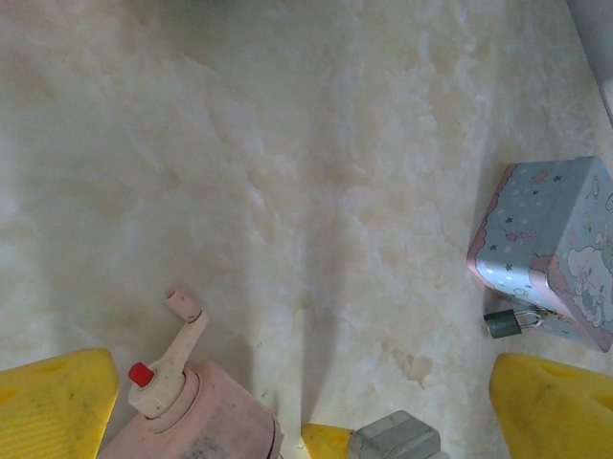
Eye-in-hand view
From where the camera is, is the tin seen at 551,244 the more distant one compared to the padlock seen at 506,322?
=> No
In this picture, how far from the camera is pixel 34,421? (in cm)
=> 6.4
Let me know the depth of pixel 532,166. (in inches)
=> 14.2
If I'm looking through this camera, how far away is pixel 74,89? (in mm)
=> 185
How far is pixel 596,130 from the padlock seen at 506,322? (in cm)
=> 30.2
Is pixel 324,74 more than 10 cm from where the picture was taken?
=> Yes
